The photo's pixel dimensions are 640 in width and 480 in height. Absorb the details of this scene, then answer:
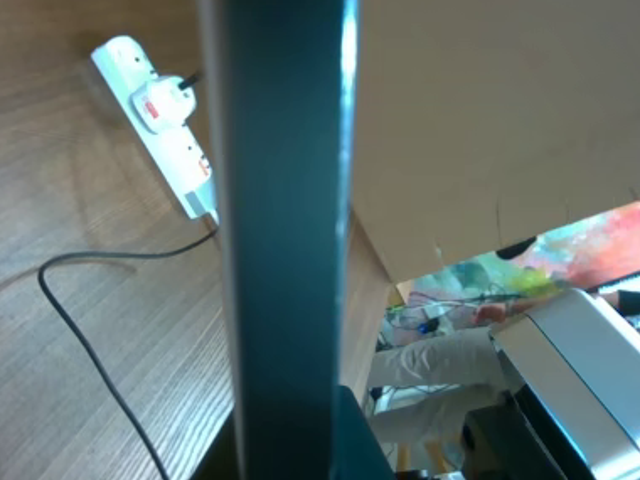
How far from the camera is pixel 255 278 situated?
0.163 feet

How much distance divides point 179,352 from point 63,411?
134mm

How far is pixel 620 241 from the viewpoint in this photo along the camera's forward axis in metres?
2.343

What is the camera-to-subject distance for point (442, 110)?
2.858ft

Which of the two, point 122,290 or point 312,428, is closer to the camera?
point 312,428

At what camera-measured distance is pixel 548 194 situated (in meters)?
0.902

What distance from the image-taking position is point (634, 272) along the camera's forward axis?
236.7cm

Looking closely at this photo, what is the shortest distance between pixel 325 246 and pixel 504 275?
8.676ft

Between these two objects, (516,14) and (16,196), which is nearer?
(16,196)

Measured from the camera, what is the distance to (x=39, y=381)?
392 mm

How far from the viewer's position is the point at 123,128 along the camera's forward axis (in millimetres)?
551

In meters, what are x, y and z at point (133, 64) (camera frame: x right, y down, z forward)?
(-0.194, -0.182, 0.555)

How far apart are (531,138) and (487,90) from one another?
10.6cm

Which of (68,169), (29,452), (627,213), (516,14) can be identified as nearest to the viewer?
(29,452)

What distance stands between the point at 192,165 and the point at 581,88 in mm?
584

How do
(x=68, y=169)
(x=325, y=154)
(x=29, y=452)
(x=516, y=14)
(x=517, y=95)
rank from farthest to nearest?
(x=517, y=95) > (x=516, y=14) > (x=68, y=169) > (x=29, y=452) > (x=325, y=154)

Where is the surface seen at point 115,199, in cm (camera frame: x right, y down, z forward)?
(-19.5, -3.9, 51.2)

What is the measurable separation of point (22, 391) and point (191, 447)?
170mm

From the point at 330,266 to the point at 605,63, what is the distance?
0.874 m

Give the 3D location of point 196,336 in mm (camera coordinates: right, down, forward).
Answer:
(-125, 96, 549)

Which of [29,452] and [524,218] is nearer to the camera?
[29,452]

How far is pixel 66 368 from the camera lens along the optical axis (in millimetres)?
414

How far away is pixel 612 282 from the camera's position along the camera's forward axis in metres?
2.411
